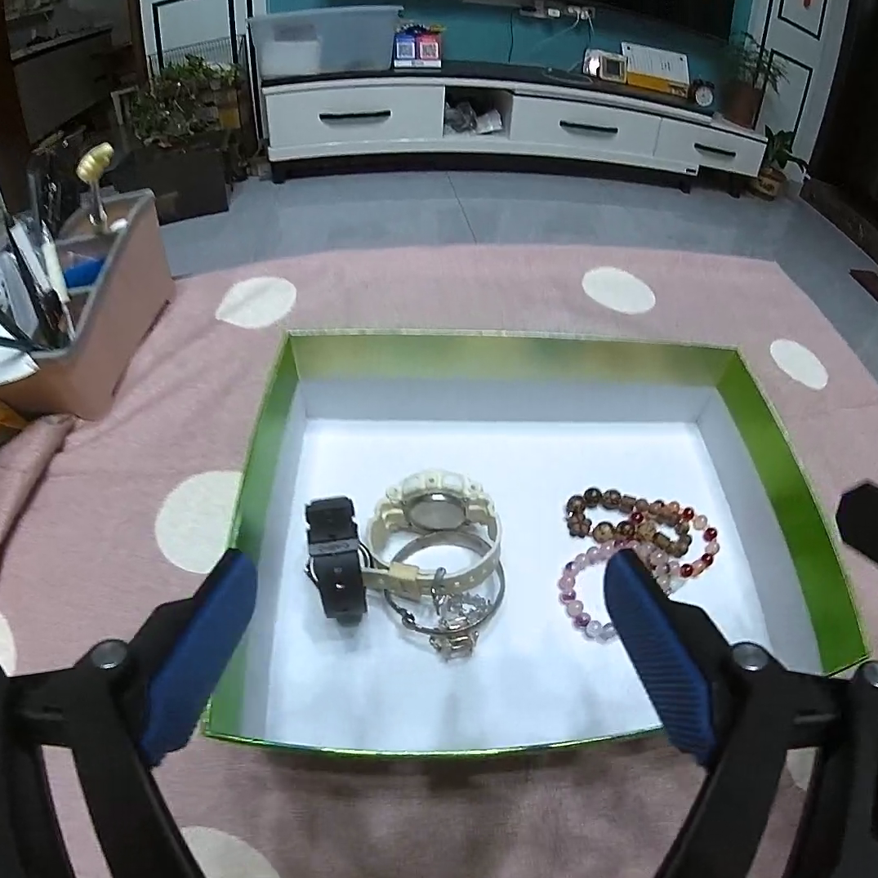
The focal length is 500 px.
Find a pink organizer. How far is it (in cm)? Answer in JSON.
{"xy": [102, 309], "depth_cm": 30.0}
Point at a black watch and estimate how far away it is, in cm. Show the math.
Position in the image: (335, 562)
Endpoints: (307, 564), (362, 559)
Size in the image = √((362 − 307)² + (564 − 559)²) = 55 px
Physical size ≈ 2.2 cm
Depth = focal length × physical size ÷ size in the image = 500 × 2.2 ÷ 55 = 20.0 cm
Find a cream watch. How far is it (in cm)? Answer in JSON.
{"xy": [433, 521], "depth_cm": 25.3}
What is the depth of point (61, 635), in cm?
20.7
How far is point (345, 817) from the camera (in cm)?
16.7
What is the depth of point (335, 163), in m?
1.62
